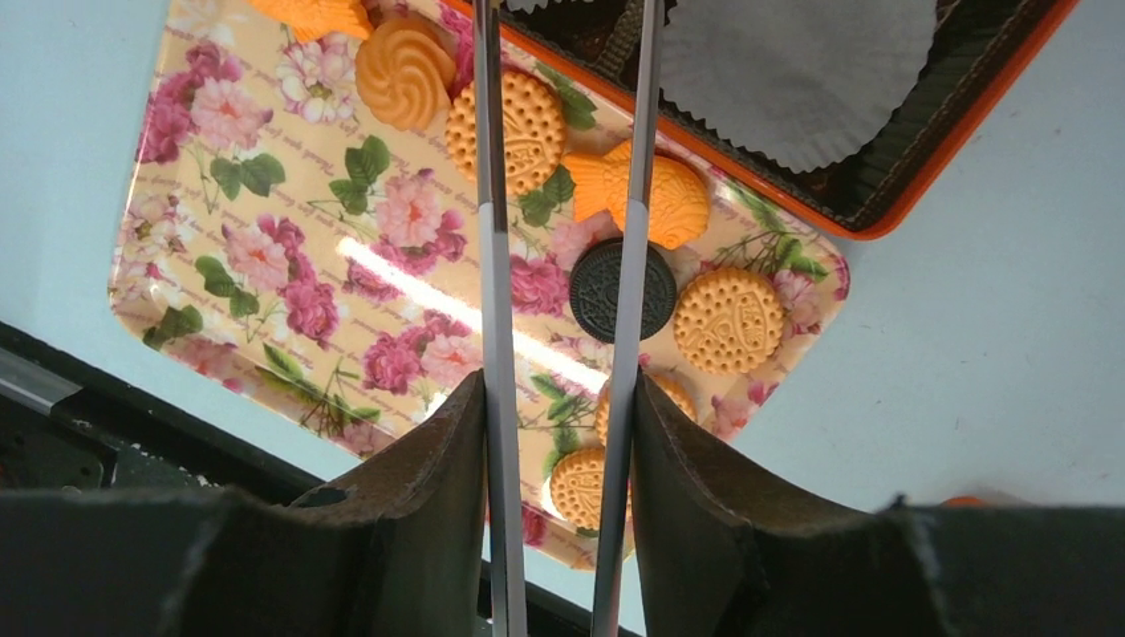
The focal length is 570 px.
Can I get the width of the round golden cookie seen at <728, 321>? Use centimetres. Just about 4.7 cm.
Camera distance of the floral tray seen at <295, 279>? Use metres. Roughly 0.275 m from the viewpoint.
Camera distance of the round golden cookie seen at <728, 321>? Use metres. I'd estimate 0.248 m.
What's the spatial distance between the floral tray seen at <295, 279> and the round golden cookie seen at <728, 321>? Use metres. I'd say 0.204 m.
